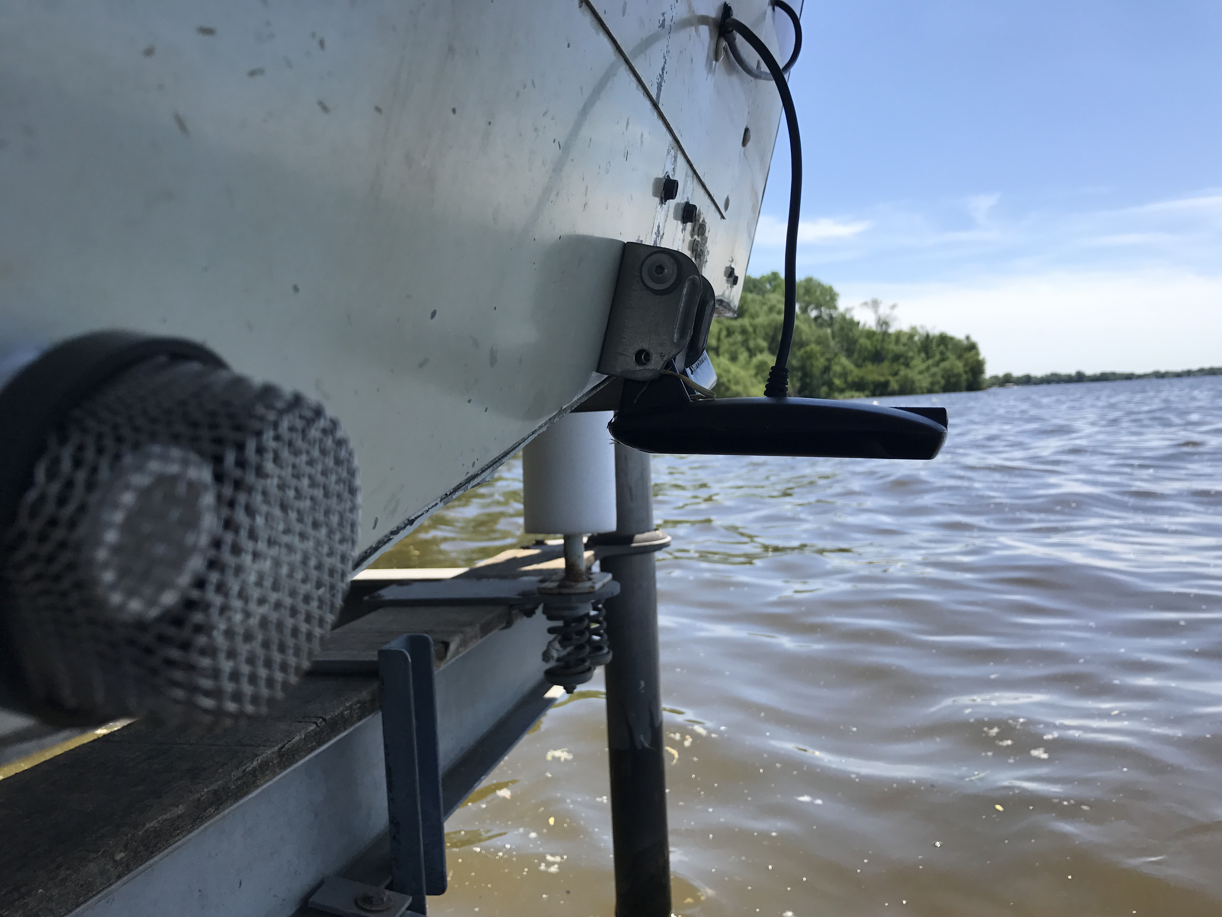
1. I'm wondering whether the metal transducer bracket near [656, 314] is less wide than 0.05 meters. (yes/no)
no
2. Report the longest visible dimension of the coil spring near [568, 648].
about 0.083 meters
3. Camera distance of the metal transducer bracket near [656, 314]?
about 0.838 meters
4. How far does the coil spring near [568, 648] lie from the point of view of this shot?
about 1.215 meters
